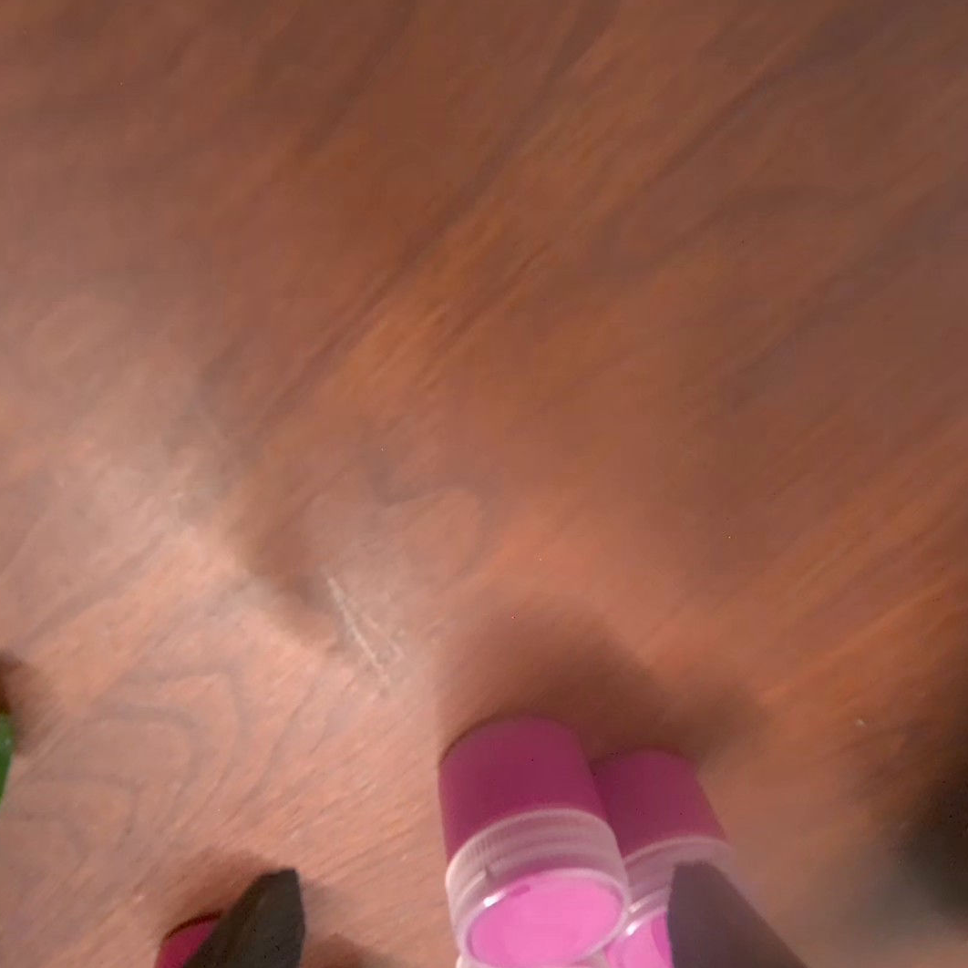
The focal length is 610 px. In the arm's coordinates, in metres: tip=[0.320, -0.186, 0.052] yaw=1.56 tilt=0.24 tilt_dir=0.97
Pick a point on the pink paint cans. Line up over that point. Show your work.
Pink paint cans: at (529, 849)
Spot straight below the gripper: (456, 702)
Error right in the picture: about 0.009 m
Error up in the picture: about -0.007 m
Picture right, in the arm's axes = (cos(yaw), sin(yaw)) = (cos(1.56), sin(1.56)) = (0.011, 1.000)
Picture up, in the arm's axes = (-sin(yaw), cos(yaw)) = (-1.000, 0.011)
Move = error right * picture right + error up * picture up = 0.009 * (0.011, 1.000) + (-0.007) * (-1.000, 0.011) = (0.007, 0.009) m
New position = tip + move = (0.320, -0.186) + (0.007, 0.009) = (0.327, -0.177) m
Length of the move = sqrt(0.007^2 + 0.009^2) = 0.011 m
Lined up before the move (within 0.02 m)? 0.011 < 0.02, so yes
